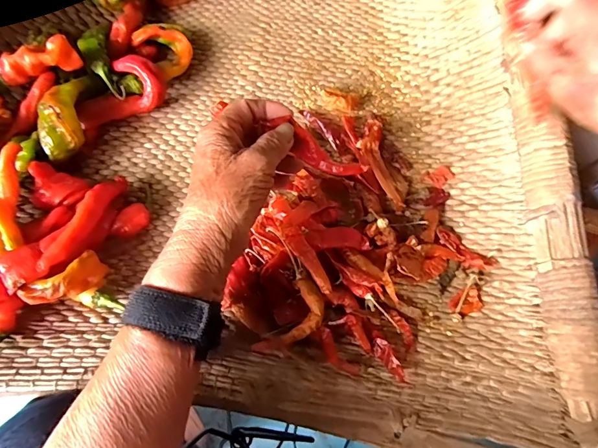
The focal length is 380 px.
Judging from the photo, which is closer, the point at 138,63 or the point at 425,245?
the point at 425,245

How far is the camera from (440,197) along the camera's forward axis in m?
0.390

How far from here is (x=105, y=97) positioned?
0.405 meters

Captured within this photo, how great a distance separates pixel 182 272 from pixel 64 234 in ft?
0.493

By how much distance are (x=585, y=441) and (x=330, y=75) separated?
423 mm

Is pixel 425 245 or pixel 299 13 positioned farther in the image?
pixel 299 13

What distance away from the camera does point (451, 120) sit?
42.3 centimetres

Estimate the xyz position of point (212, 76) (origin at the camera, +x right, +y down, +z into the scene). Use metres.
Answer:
(-0.102, -0.173, 0.449)

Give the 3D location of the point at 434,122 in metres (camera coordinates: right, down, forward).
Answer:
(0.153, -0.115, 0.433)

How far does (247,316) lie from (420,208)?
20.3 centimetres

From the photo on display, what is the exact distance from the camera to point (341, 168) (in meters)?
0.307

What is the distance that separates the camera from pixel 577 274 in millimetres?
309

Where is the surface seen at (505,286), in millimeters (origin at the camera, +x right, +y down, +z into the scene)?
(186, 56, 345)

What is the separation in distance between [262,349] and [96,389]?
5.44 inches

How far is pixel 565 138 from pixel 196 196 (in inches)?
12.54

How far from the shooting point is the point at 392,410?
0.993 ft

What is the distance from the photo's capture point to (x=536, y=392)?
0.307 meters

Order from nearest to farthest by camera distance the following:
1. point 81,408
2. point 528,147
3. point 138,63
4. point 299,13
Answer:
point 81,408 < point 528,147 < point 138,63 < point 299,13

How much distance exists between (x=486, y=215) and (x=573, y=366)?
0.143m

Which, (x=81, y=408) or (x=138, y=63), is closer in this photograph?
(x=81, y=408)

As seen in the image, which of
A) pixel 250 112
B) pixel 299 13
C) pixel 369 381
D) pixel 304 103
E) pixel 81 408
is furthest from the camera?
pixel 299 13

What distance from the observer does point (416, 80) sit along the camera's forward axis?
0.460 metres

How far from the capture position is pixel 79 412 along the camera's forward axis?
0.638ft
